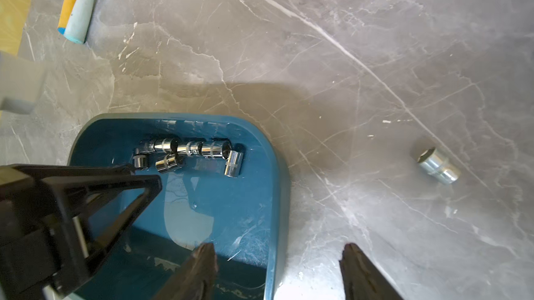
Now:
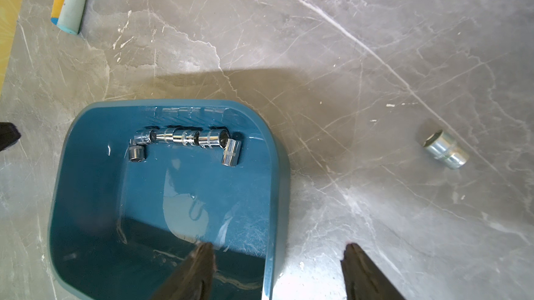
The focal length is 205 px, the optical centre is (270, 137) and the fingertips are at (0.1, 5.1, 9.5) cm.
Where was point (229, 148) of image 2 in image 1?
[231, 160]
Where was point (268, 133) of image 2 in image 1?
[269, 147]
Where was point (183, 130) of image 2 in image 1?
[187, 142]
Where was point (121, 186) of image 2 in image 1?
[124, 194]
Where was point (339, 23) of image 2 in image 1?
[338, 41]
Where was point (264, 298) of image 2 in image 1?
out of view
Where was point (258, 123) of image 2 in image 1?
[259, 137]
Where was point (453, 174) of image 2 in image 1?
[445, 189]
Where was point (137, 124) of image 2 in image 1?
[141, 134]
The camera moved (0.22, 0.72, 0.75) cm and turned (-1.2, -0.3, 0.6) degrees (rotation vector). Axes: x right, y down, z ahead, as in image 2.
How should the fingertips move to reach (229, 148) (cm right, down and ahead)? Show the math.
Match in image 1: (231, 160)
Lens distortion: small
With the camera's turn undone = (231, 160) rotated by (1.2, 0.3, -0.6) degrees = (232, 156)
Disparity in y = 156 − 148 = 8 px, too small to triangulate
Estimated depth ≈ 20.4 cm
Right of the camera = (x − centre x) × depth ÷ focal length = (229 − 270) × 20.4 ÷ 205 = -4.1 cm
Down from the camera = (y − centre y) × depth ÷ focal length = (148 − 137) × 20.4 ÷ 205 = 1.1 cm
Offset = (right, down, depth) − fingertips = (-4.1, 1.1, 20.4) − (0.1, 5.1, 9.5) = (-4.2, -4.0, 10.9) cm
Between the fingers? no
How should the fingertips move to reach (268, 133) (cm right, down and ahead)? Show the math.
Match in image 1: (269, 147)
Lens distortion: small, but non-square pixels can throw off triangulation
Estimated depth ≈ 13.6 cm
Right of the camera = (x − centre x) × depth ÷ focal length = (268 − 270) × 13.6 ÷ 205 = -0.1 cm
Down from the camera = (y − centre y) × depth ÷ focal length = (133 − 137) × 13.6 ÷ 205 = -0.3 cm
Offset = (right, down, depth) − fingertips = (-0.1, -0.3, 13.6) − (0.1, 5.1, 9.5) = (-0.2, -5.4, 4.1) cm
Between the fingers? no
